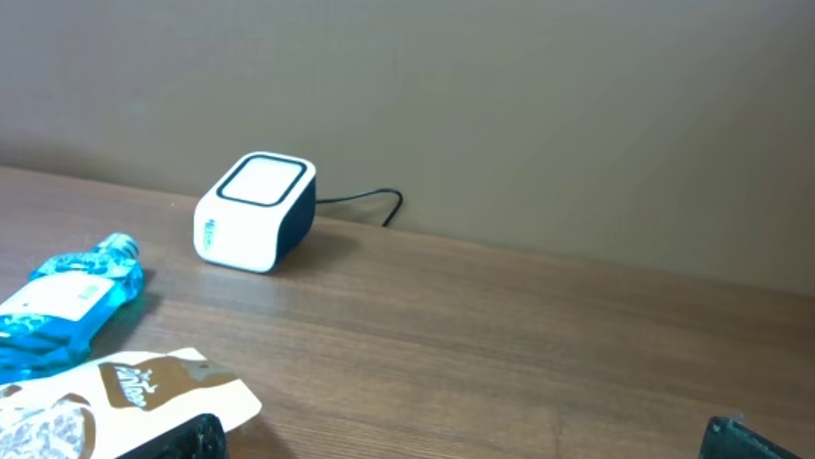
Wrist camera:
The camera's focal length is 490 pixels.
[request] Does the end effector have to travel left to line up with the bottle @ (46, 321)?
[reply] yes
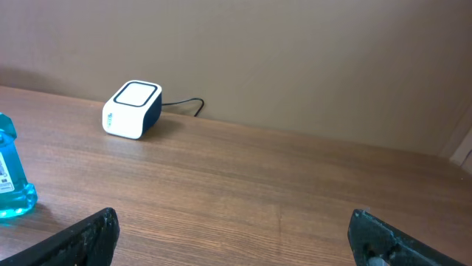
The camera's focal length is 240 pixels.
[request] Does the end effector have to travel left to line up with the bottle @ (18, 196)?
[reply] yes
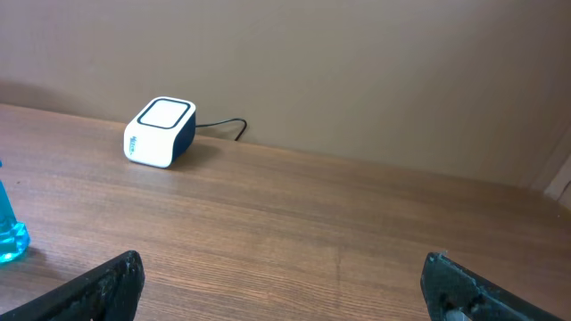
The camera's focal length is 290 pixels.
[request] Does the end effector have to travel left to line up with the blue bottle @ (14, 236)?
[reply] yes
